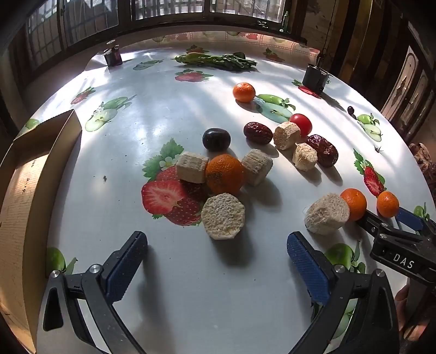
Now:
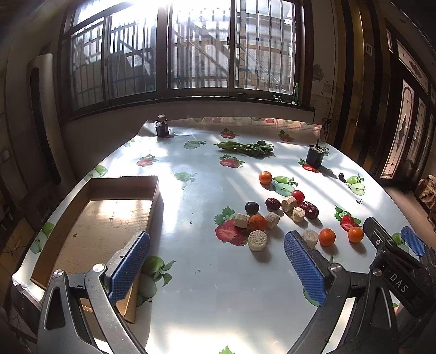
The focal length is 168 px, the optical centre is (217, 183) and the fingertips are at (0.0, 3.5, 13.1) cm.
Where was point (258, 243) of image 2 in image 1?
[225, 229]
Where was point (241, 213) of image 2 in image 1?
[191, 152]
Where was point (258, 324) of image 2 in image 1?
out of view
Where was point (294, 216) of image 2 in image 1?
[299, 160]
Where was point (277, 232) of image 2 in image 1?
[267, 190]
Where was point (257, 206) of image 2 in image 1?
[228, 137]
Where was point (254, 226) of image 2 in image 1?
[216, 183]
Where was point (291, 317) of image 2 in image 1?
out of view
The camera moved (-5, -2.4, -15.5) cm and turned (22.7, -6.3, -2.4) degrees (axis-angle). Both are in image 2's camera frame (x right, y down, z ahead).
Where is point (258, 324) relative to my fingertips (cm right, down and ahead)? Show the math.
In image 1: out of view, so can't triangulate
Depth ≈ 14.9 cm
Right of the camera ≈ 5.1 cm
Down from the camera ≈ 17.6 cm
Offset = (right, down, depth) - fingertips = (5.1, 17.6, 14.9) - (0.0, 3.5, 13.1) = (5.1, 14.1, 1.8) cm
Is that point where the fingertips would close? no
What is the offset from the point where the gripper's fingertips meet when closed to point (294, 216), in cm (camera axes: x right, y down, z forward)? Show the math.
In image 1: (299, 160)
Lens distortion: too large to triangulate
Depth ≈ 29.9 cm
Right of the camera ≈ 15.1 cm
Down from the camera ≈ 6.5 cm
Offset = (right, down, depth) - fingertips = (15.1, 6.5, 29.9) - (0.0, 3.5, 13.1) = (15.1, 3.0, 16.8) cm
Is that point where the fingertips would close? no
